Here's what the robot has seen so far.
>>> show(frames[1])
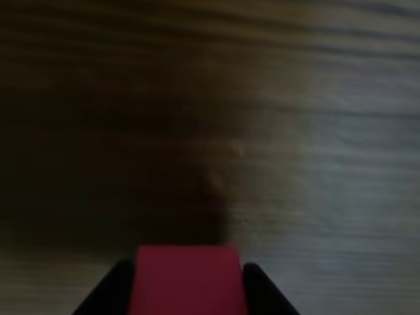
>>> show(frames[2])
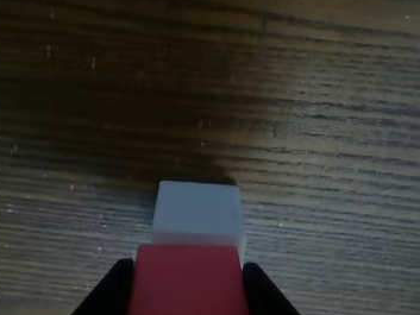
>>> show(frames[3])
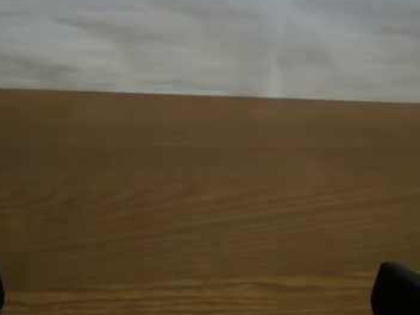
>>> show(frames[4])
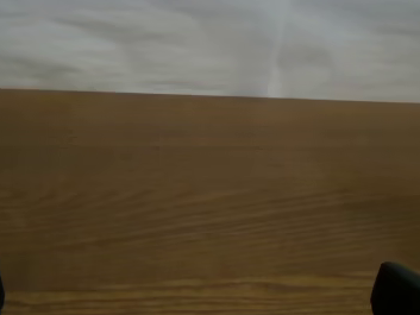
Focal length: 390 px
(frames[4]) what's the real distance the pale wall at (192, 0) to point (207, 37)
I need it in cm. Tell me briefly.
Just about 6.2 centimeters.
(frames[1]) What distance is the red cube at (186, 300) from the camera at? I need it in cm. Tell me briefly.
Somewhere near 8.1 centimeters.
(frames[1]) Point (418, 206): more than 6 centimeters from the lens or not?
Yes.
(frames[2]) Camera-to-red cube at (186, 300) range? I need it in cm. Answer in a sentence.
It's roughly 8.2 centimeters from the lens.
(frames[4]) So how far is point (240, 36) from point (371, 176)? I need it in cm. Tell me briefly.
About 28.7 centimeters apart.
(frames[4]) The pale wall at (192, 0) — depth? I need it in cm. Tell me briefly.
Maybe 56.1 centimeters.
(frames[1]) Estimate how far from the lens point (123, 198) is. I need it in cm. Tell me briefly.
10.3 centimeters.
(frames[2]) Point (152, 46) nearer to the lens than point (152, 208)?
Yes.
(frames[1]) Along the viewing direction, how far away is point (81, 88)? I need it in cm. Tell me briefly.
Estimated at 8.9 centimeters.
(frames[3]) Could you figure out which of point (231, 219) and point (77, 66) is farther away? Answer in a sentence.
Point (77, 66) sits farther back.
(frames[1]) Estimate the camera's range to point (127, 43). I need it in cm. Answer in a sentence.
Its depth is about 8.6 centimeters.
